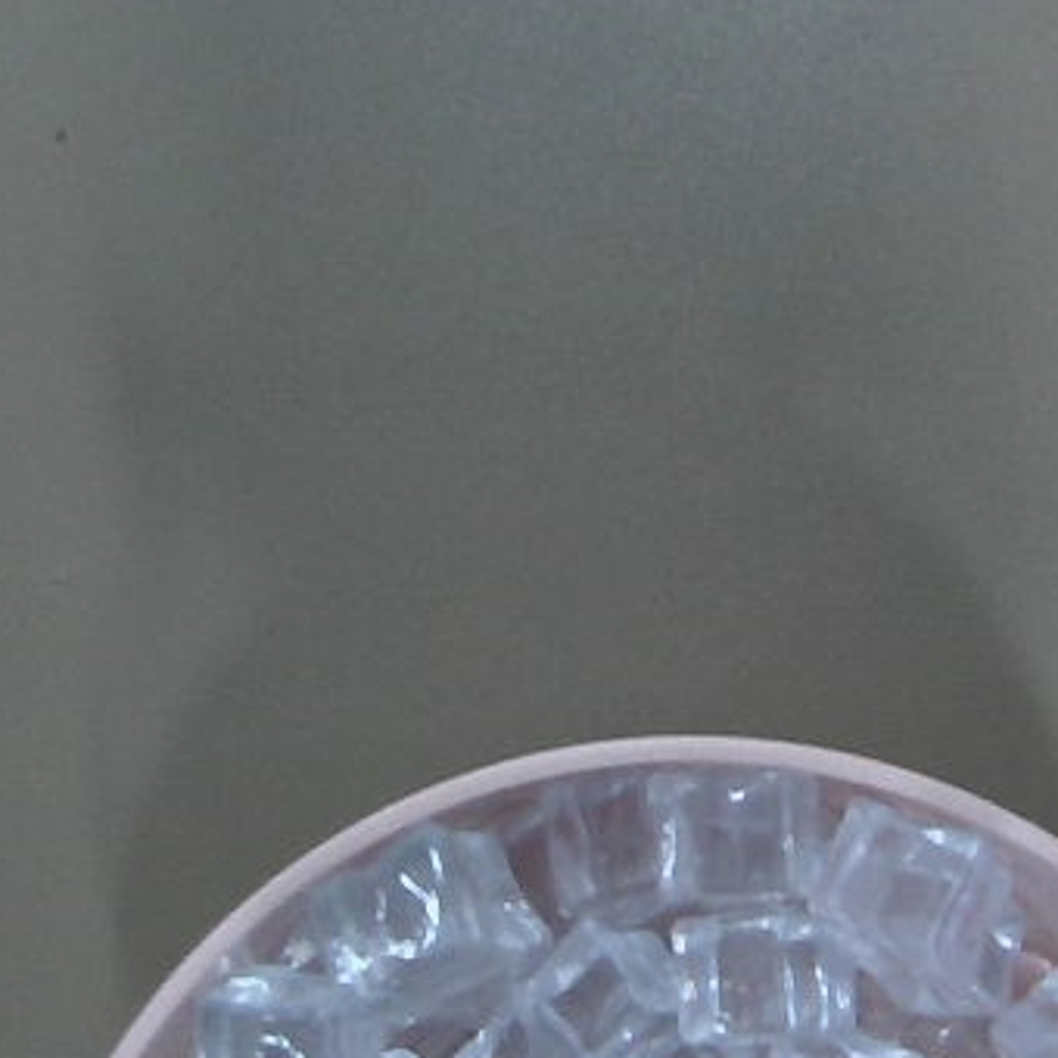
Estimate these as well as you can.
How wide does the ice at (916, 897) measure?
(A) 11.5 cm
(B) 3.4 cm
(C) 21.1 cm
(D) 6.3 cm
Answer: (B)
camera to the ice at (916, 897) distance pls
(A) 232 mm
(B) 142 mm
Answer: (A)
